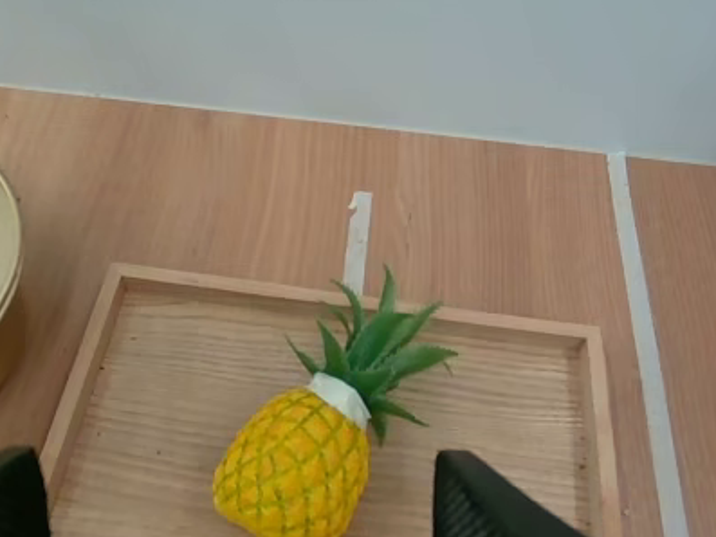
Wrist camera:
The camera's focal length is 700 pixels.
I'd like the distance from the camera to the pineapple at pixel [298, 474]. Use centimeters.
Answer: 26.8
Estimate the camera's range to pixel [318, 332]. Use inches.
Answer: 14.6
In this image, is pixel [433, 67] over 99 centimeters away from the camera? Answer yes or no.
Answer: No
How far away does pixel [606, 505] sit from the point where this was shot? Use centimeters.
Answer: 31.5
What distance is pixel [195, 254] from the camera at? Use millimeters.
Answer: 403
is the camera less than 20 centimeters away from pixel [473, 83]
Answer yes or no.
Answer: No
